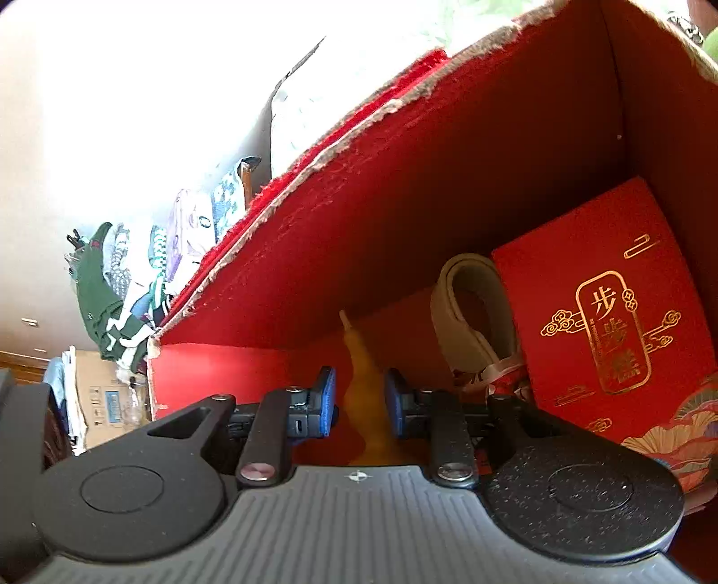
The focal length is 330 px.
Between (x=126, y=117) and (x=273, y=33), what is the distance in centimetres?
32.4

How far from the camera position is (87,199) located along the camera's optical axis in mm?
600

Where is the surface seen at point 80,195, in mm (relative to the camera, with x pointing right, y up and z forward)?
(-686, 235, 579)

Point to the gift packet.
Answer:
[601,324]

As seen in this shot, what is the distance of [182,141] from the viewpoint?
56.6cm

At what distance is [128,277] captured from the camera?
0.610 m

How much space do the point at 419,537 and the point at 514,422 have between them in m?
0.042

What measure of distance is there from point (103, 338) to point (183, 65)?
631 mm

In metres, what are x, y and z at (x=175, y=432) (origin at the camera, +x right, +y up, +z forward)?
(-0.046, -0.035, 0.069)

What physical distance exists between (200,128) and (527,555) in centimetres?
71.6

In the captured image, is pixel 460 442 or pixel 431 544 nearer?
pixel 431 544

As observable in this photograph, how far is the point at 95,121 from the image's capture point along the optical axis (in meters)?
0.433

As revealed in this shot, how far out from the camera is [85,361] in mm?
920

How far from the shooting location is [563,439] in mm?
59

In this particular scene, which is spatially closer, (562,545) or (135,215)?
(562,545)

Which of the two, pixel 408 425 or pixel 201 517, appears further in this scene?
pixel 408 425

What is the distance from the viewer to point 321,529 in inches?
1.68

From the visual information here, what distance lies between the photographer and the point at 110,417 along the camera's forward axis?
0.915 meters
